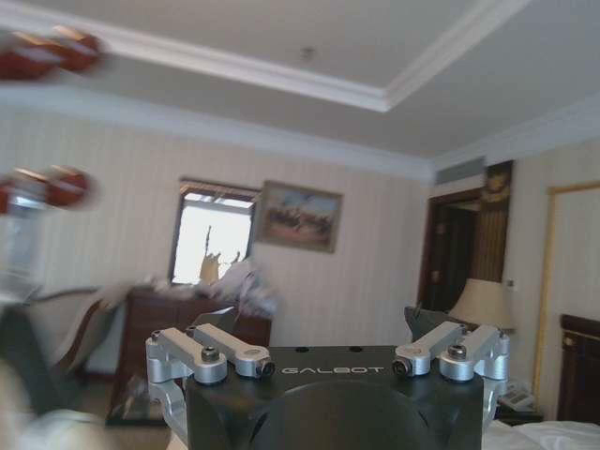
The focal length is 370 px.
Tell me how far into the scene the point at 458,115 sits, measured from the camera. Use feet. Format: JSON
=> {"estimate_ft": 8.8}
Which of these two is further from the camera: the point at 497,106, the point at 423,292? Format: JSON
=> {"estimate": "point at 423,292"}
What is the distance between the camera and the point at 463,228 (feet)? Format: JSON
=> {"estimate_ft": 12.1}
